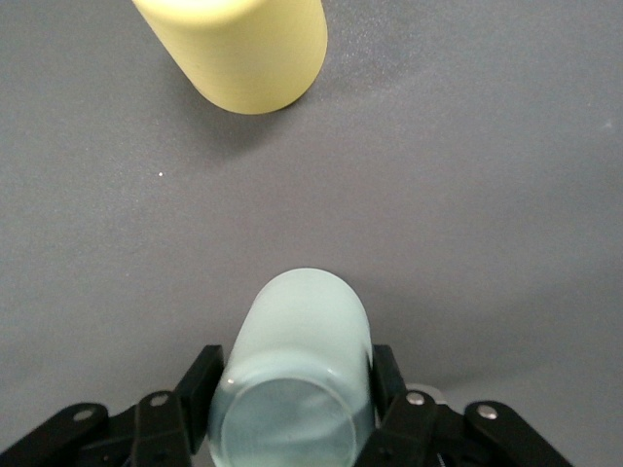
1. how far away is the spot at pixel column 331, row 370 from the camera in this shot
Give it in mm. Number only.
122
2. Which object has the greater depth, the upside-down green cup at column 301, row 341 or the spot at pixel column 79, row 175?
spot at pixel column 79, row 175
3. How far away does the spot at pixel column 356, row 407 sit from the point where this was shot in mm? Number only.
121
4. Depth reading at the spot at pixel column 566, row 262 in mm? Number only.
195
